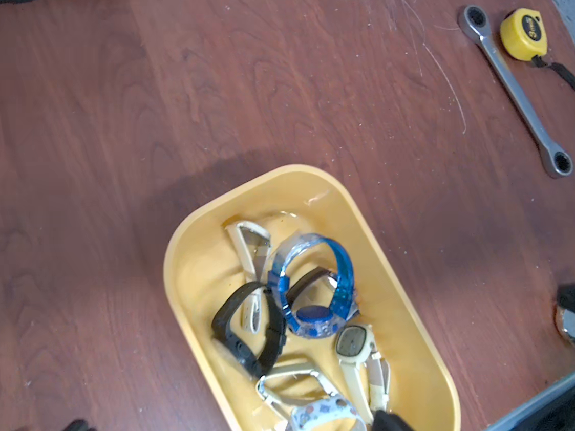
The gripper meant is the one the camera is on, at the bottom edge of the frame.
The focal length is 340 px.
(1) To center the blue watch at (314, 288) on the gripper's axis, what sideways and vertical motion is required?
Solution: right: 2.7 in / down: 3.8 in
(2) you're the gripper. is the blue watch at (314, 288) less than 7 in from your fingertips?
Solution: no
